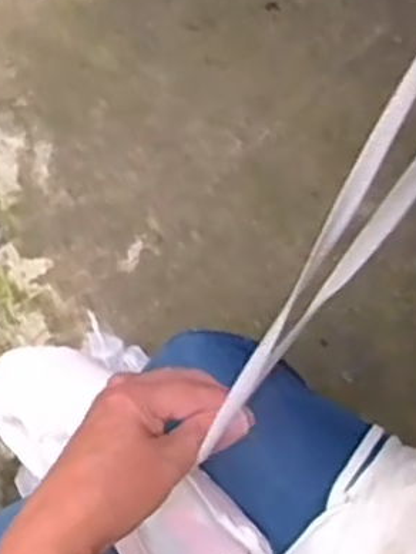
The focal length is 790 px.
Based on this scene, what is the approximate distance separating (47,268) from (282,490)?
573 mm

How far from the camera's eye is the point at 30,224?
107.8 centimetres

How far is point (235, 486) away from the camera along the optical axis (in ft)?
1.895

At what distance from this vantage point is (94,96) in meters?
1.138

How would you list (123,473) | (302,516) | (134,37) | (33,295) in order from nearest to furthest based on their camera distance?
(123,473) < (302,516) < (33,295) < (134,37)

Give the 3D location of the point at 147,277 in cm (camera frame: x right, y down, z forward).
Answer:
(-8.1, -0.2, 105.9)

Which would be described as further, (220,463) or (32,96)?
(32,96)

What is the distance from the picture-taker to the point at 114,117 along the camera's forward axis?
1.132m

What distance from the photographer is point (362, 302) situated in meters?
1.050

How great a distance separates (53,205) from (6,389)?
1.654 feet

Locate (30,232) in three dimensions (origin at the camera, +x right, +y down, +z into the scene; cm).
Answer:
(-24.0, -6.1, 107.4)

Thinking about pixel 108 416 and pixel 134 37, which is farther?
pixel 134 37

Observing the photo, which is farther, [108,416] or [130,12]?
[130,12]

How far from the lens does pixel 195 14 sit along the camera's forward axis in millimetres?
1160

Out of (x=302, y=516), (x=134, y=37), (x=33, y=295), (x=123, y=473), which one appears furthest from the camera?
(x=134, y=37)

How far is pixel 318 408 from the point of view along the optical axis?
1.972 feet

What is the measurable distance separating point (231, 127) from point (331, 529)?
0.731 metres

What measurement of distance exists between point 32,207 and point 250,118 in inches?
13.52

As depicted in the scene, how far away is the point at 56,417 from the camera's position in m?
0.580

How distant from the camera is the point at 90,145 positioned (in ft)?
3.695

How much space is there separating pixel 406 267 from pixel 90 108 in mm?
499

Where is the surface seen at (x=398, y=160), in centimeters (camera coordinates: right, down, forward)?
(27.2, -16.8, 112.6)

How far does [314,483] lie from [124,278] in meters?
0.529
